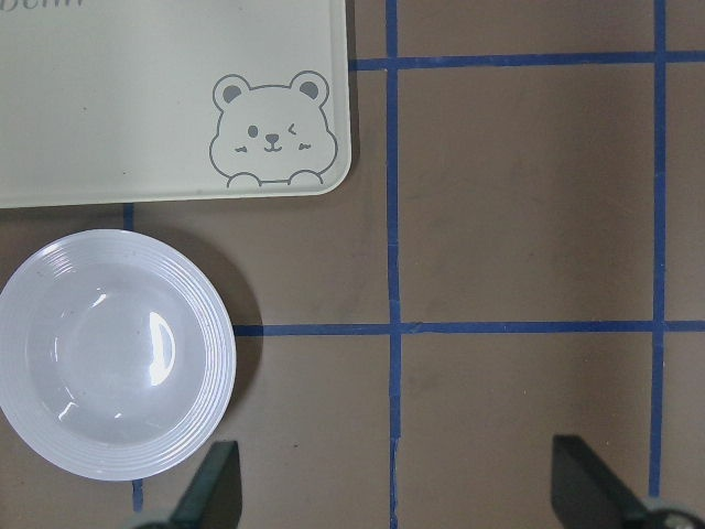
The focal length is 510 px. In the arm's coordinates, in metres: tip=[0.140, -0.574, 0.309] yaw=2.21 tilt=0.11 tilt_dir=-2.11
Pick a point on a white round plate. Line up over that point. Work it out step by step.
White round plate: at (118, 341)
Going straight down, the gripper lands at: (384, 331)
Offset right in the image ≈ -0.246 m
Offset up in the image ≈ -0.006 m
Image right, in the arm's axes = (cos(yaw), sin(yaw)) = (cos(2.21), sin(2.21)) = (-0.597, 0.803)
Image up, in the arm's axes = (-sin(yaw), cos(yaw)) = (-0.803, -0.597)
Move = offset right * image right + offset up * image up = -0.246 * (-0.597, 0.803) + (-0.006) * (-0.803, -0.597) = (0.152, -0.194) m
Goal = tip + move = (0.140, -0.574) + (0.152, -0.194) = (0.292, -0.768) m
Distance to move = sqrt(0.152^2 + (-0.194)^2) = 0.246 m
Lined up before the move (within 0.02 m)? 0.246 >= 0.02, so no
